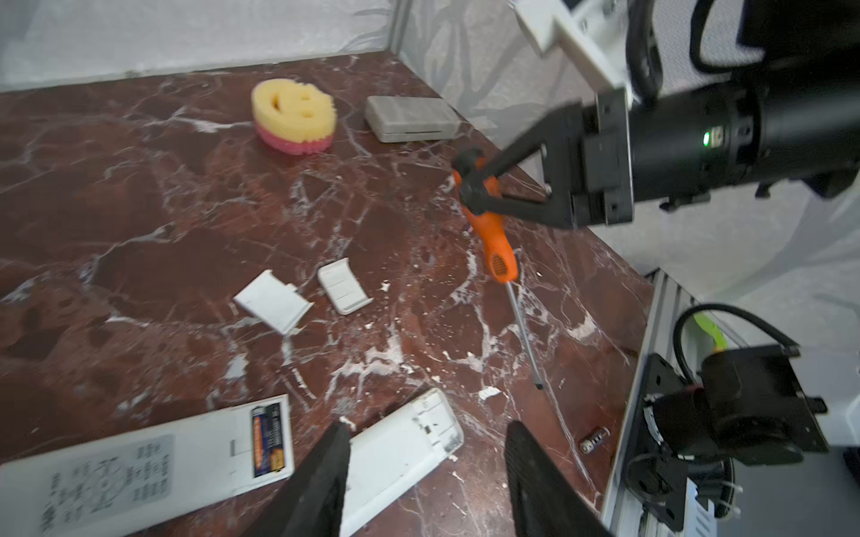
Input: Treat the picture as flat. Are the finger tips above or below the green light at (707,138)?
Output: Below.
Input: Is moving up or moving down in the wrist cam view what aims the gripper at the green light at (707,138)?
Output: Up.
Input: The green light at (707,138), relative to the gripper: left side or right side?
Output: Right.
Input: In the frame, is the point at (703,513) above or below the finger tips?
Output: Below.
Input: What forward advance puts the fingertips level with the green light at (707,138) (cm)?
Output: 10.3 cm.
